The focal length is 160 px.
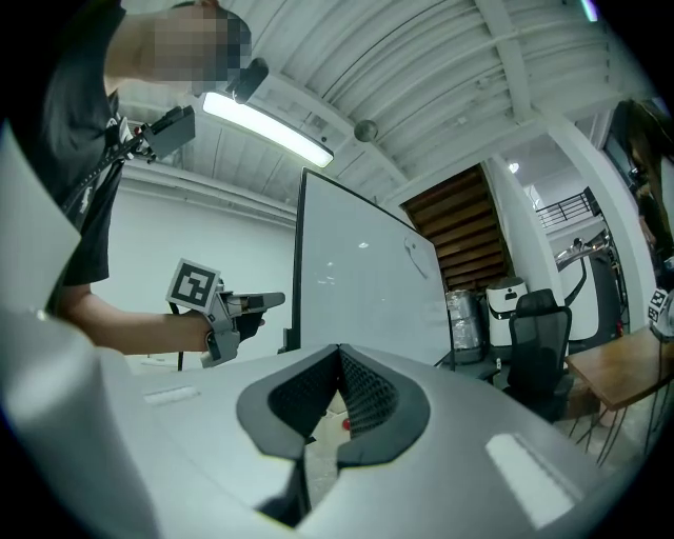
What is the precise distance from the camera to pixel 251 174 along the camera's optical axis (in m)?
1.705

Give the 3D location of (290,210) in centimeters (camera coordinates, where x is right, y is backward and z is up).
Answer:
(-64.4, -200.3, 77.9)

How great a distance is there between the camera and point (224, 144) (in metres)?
1.253

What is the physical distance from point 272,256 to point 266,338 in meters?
1.098

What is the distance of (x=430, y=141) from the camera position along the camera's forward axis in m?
1.330

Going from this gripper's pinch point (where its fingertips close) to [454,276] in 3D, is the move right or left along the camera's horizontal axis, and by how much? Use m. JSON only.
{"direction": "right", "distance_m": 2.219}

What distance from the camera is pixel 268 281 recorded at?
2.003 meters

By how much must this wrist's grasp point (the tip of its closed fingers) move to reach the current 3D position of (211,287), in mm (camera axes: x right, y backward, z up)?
(-170, -80, 26)

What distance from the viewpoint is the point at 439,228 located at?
2223 mm

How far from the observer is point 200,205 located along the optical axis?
5.436 ft

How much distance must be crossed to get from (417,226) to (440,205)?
1.590 ft

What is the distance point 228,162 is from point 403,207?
8.001 feet

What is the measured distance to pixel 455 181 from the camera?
5.460ft

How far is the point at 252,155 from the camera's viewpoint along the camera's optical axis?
1.461m

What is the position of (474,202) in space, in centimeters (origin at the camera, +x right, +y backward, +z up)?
(196.5, -179.0, 95.1)

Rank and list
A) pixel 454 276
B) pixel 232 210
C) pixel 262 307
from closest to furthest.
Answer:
pixel 262 307 < pixel 232 210 < pixel 454 276

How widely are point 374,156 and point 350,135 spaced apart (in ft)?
1.178

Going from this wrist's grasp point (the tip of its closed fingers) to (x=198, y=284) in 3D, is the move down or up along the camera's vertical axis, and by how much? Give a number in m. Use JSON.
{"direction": "up", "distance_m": 0.030}

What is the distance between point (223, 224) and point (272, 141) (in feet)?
4.311

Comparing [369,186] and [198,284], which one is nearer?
[198,284]

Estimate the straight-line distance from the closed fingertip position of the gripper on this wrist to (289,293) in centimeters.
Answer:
216.3

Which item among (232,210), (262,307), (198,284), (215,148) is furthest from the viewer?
(232,210)

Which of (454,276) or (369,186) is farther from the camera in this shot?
(454,276)

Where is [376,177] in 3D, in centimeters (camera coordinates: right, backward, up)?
(50.4, -191.3, 120.8)

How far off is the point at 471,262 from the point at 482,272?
276 mm

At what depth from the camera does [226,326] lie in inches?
7.65

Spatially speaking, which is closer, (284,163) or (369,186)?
(284,163)
